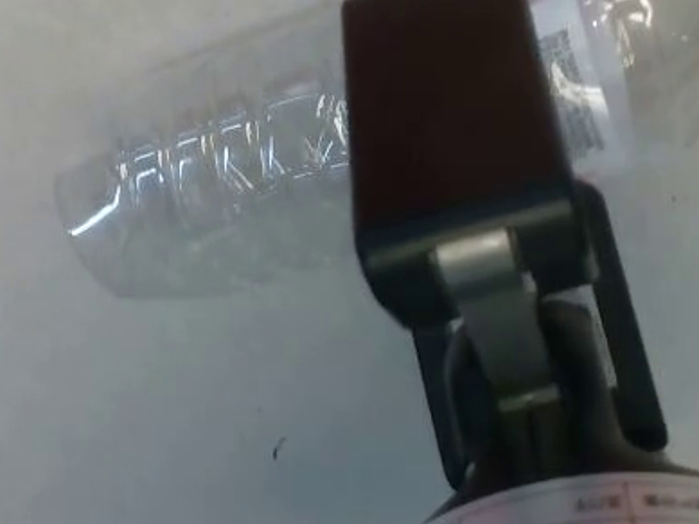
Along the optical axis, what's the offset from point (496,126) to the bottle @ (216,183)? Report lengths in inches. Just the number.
6.1
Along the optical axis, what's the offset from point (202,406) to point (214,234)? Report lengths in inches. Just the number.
-4.7
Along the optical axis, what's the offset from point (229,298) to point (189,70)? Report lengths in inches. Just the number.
-2.4
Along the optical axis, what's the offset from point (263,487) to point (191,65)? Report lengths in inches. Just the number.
-5.4
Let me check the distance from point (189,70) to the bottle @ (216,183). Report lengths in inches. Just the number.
2.3
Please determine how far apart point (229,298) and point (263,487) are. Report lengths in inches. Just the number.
4.4
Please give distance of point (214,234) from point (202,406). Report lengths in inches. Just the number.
5.5
